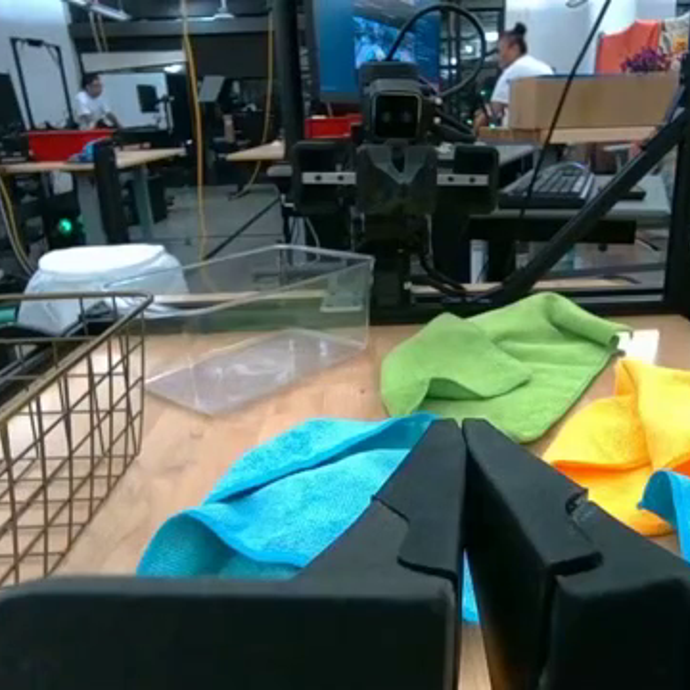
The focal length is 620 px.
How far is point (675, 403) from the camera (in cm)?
43.1
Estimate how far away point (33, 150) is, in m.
4.612
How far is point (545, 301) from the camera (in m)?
0.688
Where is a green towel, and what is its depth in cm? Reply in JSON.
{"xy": [501, 367], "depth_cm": 59.5}
